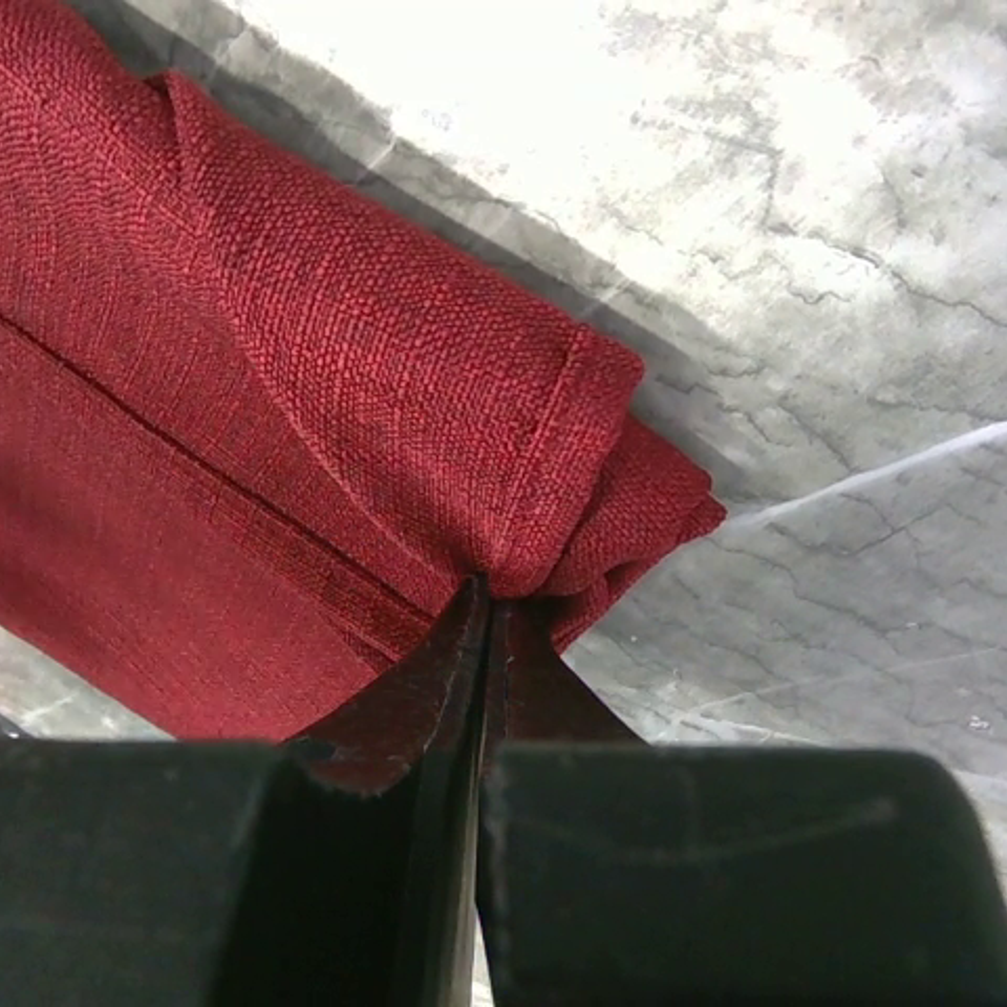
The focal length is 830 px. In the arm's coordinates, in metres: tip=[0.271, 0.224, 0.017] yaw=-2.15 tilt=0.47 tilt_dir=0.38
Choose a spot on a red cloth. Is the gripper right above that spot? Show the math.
Red cloth: at (194, 414)
Spot straight below the gripper: (505, 584)
Offset right in the picture ≈ -0.059 m
Offset up in the picture ≈ 0.026 m
Picture right, in the arm's axes = (cos(yaw), sin(yaw)) = (cos(-2.15), sin(-2.15)) = (-0.547, -0.837)
Picture up, in the arm's axes = (-sin(yaw), cos(yaw)) = (0.837, -0.547)
Move = offset right × picture right + offset up × picture up = -0.059 × (-0.547, -0.837) + 0.026 × (0.837, -0.547) = (0.054, 0.035) m
Goal = tip + move = (0.271, 0.224) + (0.054, 0.035) = (0.325, 0.259) m
Distance to move = √(0.054² + 0.035²) = 0.064 m
Lined up (within 0.02 m)? 0.064 ≥ 0.02, so no
